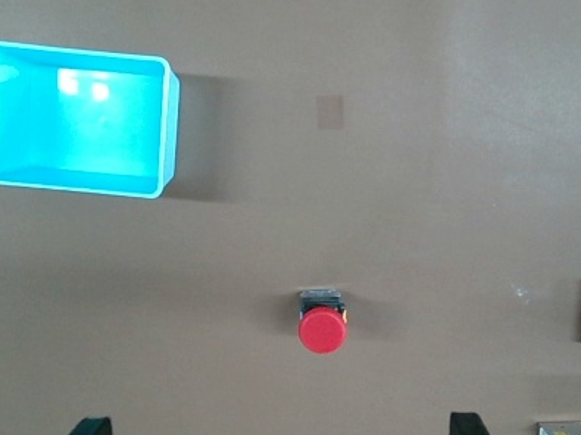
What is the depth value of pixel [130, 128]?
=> 51.5 centimeters
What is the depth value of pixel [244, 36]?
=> 50.2 centimeters
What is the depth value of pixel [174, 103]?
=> 48.5 centimeters
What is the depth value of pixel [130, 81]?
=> 50.8 centimeters
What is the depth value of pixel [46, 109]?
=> 51.4 centimeters
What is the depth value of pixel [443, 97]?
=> 50.4 centimeters
